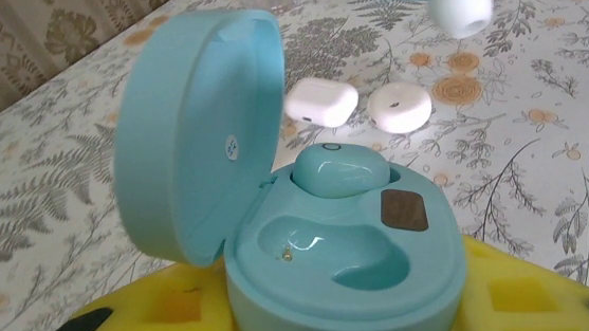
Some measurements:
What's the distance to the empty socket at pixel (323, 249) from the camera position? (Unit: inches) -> Roughly 2.8in
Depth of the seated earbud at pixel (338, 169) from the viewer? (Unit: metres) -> Roughly 0.086m
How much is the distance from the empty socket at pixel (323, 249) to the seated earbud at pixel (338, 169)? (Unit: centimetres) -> Roughly 1.9cm
